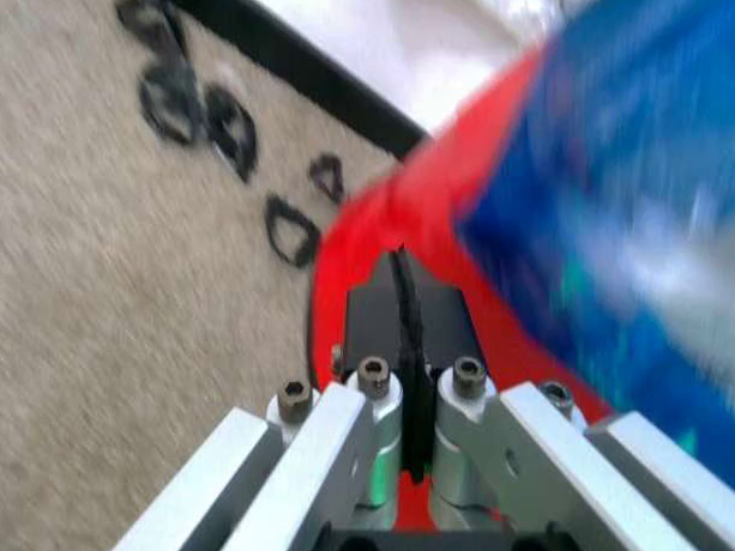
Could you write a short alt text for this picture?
A gripper reaches down over a carpeted floor toward a bright, blurry object, with small dark loops lying nearby.
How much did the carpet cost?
Can't tell from the photo.
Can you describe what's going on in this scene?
A metal gripper with dark fingertips points down at a beige carpet, over something red. A shiny blue item, out of focus, fills much of the right side. Several small black rings lie on the carpet at the upper left, near a dark edge with a pale surface beyond it.
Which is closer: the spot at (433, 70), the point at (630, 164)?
The point at (630, 164).
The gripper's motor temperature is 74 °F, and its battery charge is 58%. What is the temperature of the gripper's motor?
The gripper's motor is at 74 °F.
